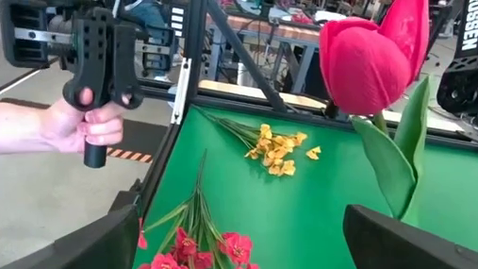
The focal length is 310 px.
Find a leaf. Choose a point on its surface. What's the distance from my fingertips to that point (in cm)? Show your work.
Where the fingertips would meet: at (241, 222), depth ≈ 10.9 cm
Leaf: at (394, 173), depth ≈ 16.4 cm
Ahead = object depth − fingertip depth = 16.4 − 10.9 = 5.5 cm
Right of the fingertips ≈ 8.8 cm
Down from the fingertips ≈ -1.7 cm
Straight-line distance = √(ahead² + right² + down²) = √(5.5² + 8.8² + (-1.7)²) = 10.5 cm
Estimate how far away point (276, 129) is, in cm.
70.6
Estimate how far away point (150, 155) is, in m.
2.06
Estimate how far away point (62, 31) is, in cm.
29.0
